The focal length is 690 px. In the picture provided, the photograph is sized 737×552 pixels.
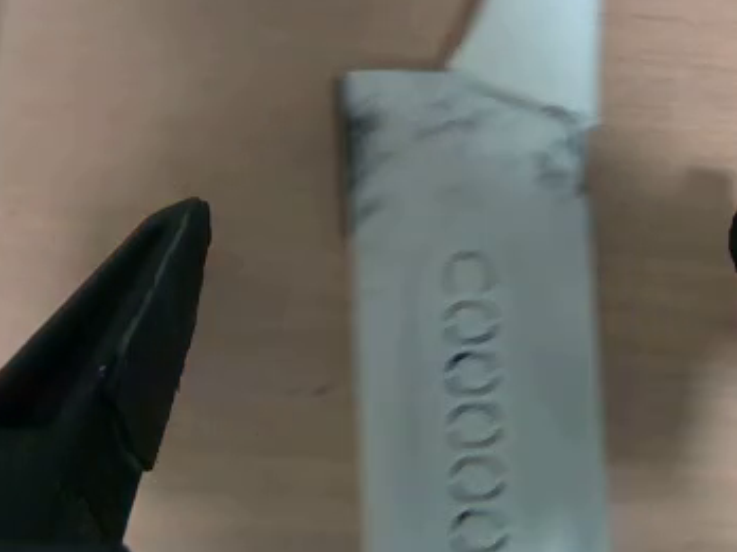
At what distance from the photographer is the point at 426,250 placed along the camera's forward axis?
0.14 m

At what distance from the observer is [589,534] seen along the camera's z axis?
143mm

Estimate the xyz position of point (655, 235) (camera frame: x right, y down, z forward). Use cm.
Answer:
(6.6, -0.9, 15.4)

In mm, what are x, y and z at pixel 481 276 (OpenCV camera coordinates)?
(24, 0, 143)

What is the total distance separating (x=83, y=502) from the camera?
0.261ft

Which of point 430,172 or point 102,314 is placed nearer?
point 102,314

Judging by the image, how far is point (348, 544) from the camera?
148 mm

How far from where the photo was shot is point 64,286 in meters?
0.15

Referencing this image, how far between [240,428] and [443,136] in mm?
75

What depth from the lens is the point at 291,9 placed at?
0.530 ft

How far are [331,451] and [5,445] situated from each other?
0.08 m

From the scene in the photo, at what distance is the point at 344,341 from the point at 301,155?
43 mm

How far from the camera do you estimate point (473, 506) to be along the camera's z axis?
0.14 meters

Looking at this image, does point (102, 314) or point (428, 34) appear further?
point (428, 34)

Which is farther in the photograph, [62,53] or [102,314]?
[62,53]

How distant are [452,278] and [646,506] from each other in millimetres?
66

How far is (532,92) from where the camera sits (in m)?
0.14

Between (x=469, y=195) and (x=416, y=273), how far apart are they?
0.065 ft

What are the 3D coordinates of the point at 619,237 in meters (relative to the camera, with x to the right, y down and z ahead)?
(0.058, -0.009, 0.154)

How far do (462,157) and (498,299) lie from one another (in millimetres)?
31

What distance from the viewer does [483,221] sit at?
143 millimetres
